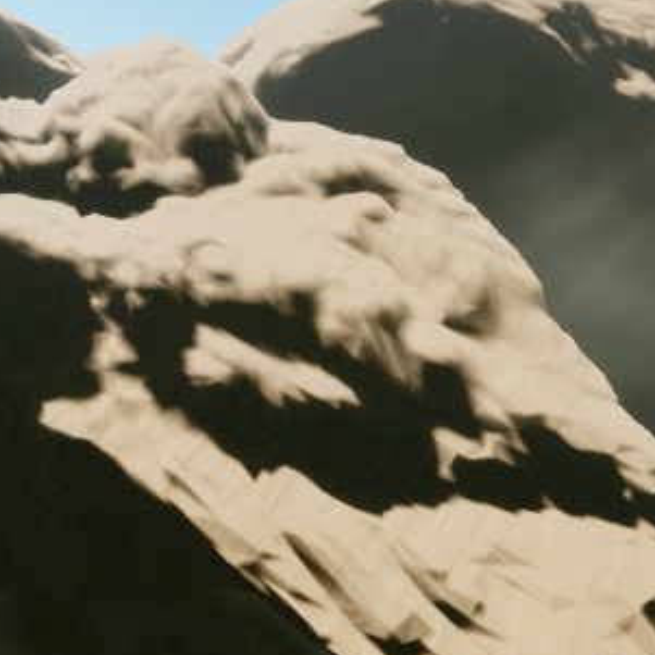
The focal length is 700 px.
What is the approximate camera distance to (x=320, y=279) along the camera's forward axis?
75.8 feet

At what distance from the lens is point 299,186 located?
2925 cm

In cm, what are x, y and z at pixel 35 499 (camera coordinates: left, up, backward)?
(1060, -621, -2339)

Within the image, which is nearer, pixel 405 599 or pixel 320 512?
pixel 405 599

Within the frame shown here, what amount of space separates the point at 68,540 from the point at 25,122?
21069mm

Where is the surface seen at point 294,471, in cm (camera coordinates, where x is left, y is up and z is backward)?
(98, -417, -1975)

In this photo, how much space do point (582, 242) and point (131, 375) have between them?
5380 cm

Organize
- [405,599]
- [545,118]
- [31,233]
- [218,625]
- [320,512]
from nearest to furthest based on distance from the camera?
[405,599], [320,512], [218,625], [31,233], [545,118]

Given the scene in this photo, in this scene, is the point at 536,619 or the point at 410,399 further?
the point at 410,399

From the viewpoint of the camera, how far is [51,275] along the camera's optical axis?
80.5ft

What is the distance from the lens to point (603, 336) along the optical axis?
64.7 m

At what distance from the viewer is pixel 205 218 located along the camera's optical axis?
27.1 m

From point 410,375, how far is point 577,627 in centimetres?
852

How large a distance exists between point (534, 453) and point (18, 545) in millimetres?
17071

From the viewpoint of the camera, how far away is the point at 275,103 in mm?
74381

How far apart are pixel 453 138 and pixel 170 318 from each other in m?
52.0

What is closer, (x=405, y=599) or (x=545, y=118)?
(x=405, y=599)

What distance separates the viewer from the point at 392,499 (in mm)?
19661

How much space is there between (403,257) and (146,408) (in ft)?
34.9

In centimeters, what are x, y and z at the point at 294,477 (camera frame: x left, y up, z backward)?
(96, -430, -1948)

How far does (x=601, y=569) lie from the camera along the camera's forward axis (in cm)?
1873

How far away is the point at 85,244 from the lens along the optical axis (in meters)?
26.1

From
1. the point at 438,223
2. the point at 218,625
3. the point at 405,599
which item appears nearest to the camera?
the point at 405,599
